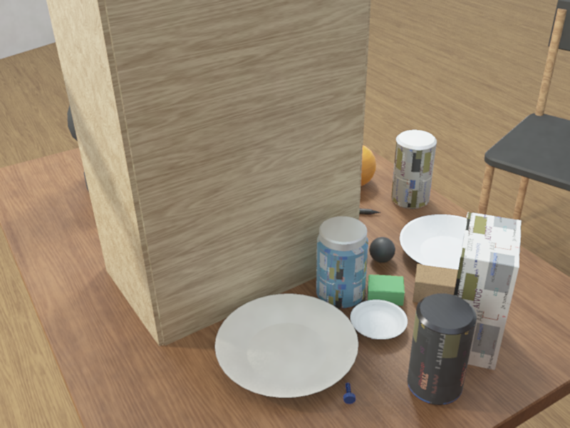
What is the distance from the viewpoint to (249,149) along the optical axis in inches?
30.18

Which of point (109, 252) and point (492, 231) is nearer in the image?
point (492, 231)

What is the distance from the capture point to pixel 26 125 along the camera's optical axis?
3.27 m

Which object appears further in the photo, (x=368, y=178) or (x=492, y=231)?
(x=368, y=178)

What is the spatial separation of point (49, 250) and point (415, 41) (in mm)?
3677

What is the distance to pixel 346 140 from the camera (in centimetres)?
85.3

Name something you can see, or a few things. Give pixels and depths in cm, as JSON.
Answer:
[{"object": "box", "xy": [488, 280], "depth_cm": 72.3}, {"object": "jar", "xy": [342, 262], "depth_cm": 84.0}]

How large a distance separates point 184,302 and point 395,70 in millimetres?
3240

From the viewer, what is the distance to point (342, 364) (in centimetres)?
78.2

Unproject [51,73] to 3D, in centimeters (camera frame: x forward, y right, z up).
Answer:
(388.7, -142.9, 86.2)

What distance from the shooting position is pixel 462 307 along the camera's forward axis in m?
0.71

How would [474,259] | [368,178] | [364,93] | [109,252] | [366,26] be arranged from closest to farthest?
[474,259] < [366,26] < [364,93] < [109,252] < [368,178]

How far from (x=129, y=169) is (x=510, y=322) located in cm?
54.3

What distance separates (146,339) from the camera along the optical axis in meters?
0.85

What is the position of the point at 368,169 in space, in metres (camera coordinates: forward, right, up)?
(1.122, 0.148, 0.079)

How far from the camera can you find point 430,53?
404.3 cm

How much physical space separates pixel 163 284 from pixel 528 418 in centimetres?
47.0

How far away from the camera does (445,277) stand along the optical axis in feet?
2.90
